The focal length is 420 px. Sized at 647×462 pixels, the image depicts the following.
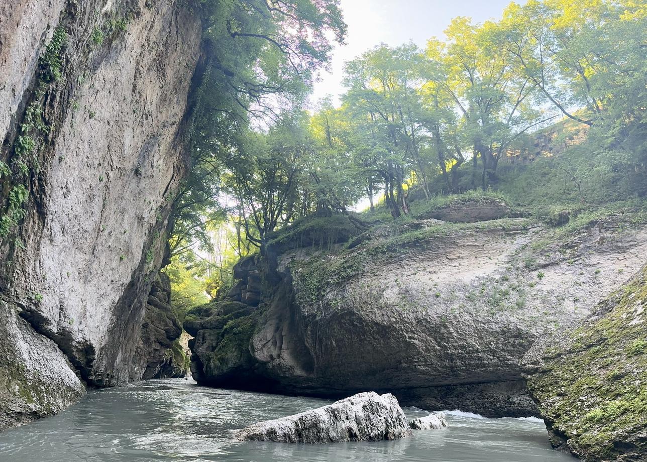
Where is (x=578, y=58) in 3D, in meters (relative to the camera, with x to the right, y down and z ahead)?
(12.61, -8.54, 20.83)

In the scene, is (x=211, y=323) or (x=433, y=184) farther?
(x=433, y=184)

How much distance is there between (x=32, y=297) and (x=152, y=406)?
12.9 ft

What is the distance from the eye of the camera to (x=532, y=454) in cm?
580

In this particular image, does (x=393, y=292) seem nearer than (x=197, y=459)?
No

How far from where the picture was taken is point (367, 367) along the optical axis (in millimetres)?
14914

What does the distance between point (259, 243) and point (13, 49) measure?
2079 centimetres

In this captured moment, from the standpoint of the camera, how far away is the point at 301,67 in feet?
60.5

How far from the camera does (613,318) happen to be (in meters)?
6.55

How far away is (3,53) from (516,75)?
27.1 m

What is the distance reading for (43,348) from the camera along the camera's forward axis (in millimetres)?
8883

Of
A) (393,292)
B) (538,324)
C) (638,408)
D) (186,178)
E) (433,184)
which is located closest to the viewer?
(638,408)

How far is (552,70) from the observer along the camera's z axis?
24.2 metres

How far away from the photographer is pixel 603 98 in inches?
788

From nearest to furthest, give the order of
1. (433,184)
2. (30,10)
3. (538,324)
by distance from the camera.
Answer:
(30,10) → (538,324) → (433,184)

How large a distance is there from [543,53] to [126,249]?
78.9ft

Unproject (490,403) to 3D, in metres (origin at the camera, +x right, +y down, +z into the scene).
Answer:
(5.19, 5.38, 13.15)

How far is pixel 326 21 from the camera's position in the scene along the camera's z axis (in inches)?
655

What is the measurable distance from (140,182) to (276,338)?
8.94 m

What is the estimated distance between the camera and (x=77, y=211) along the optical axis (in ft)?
32.7

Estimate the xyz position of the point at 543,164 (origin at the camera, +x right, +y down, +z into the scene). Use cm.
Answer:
(1401, -423, 2683)

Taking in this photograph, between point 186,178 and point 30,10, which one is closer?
point 30,10

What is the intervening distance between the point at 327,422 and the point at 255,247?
98.3ft
